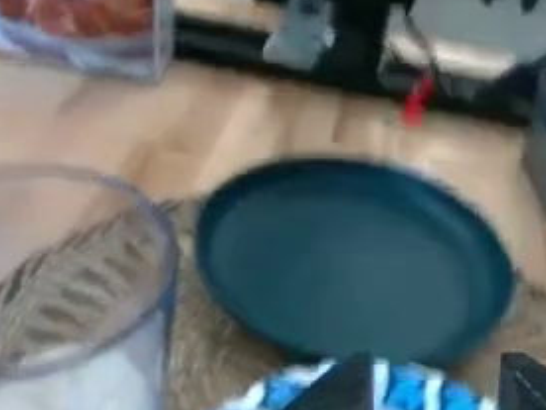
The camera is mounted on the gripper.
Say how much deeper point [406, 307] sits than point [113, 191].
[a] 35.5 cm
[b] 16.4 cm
b
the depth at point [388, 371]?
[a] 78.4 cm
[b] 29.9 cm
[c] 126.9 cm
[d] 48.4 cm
b
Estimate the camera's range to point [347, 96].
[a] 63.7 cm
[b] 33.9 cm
a
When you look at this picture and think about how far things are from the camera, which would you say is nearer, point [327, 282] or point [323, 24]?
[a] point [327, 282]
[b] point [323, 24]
a
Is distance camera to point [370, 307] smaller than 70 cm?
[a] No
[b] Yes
b
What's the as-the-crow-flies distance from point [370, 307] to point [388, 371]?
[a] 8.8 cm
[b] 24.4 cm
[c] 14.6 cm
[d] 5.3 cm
a
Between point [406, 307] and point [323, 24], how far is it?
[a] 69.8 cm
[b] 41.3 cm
b
